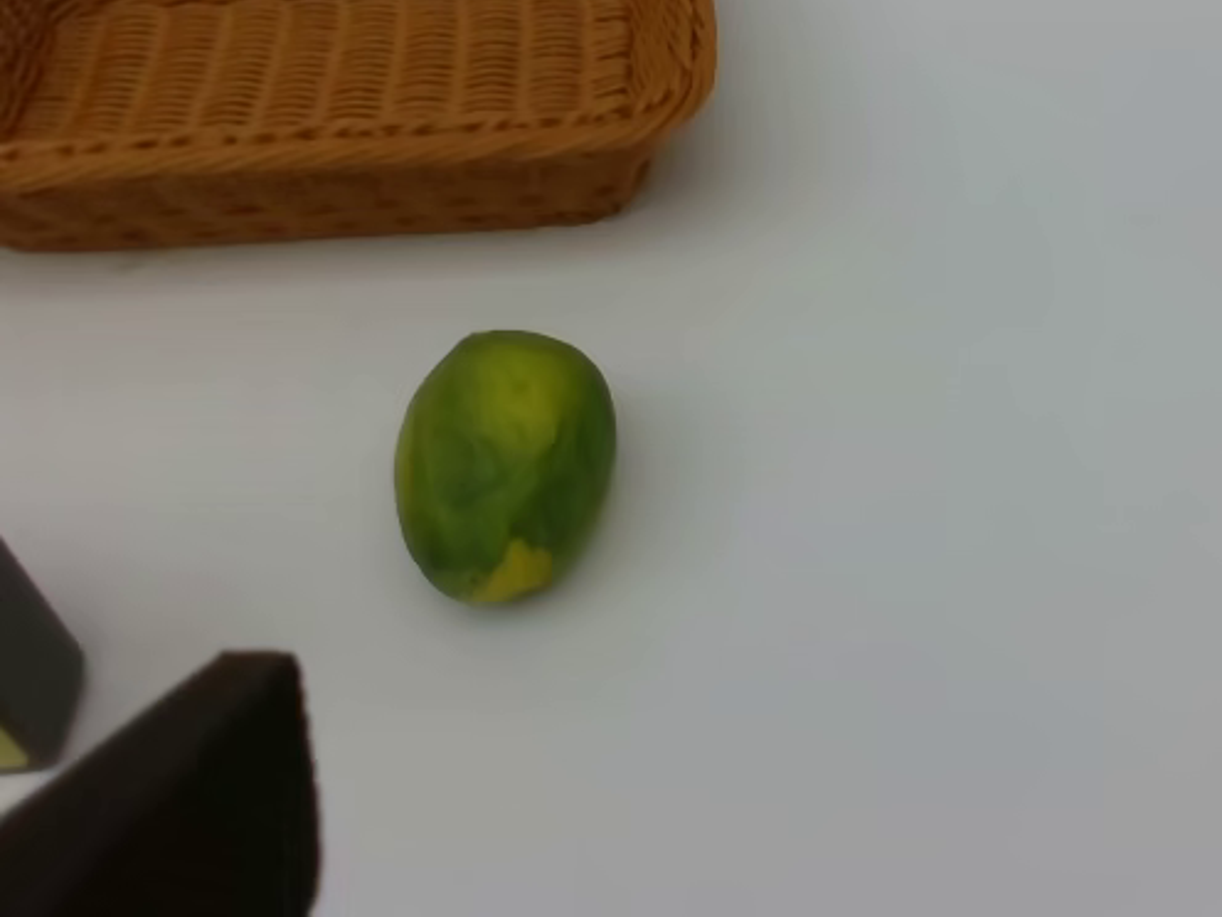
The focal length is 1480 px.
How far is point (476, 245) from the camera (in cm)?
54.6
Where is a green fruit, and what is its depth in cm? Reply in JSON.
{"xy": [506, 437], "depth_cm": 41.0}
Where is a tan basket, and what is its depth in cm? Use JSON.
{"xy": [336, 35], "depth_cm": 62.2}
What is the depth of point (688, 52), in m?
0.51
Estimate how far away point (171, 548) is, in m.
0.45
